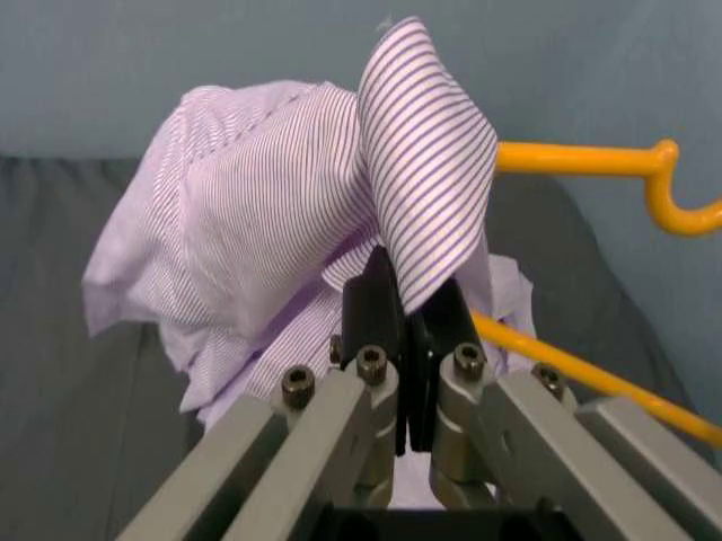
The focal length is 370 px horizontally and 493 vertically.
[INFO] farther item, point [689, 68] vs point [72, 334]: Point [689, 68].
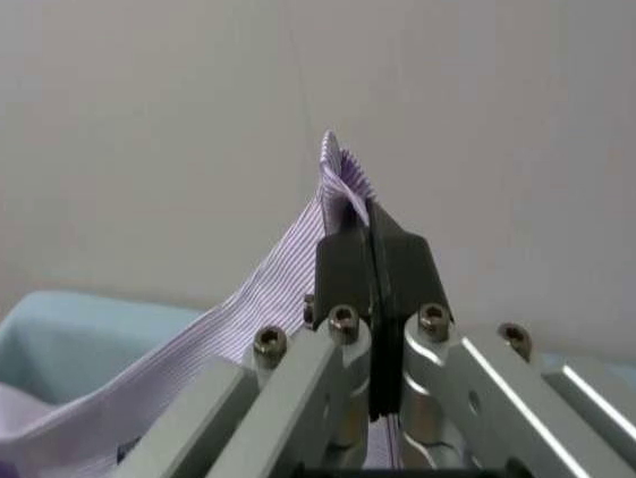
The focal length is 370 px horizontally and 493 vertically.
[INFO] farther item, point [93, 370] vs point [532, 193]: Point [93, 370].
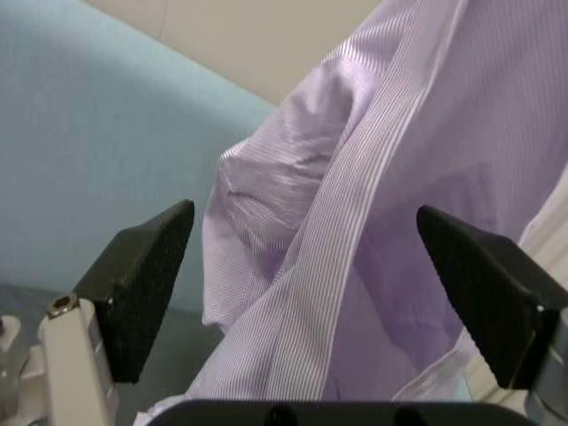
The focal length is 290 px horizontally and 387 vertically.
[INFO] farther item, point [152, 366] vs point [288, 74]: Point [288, 74].
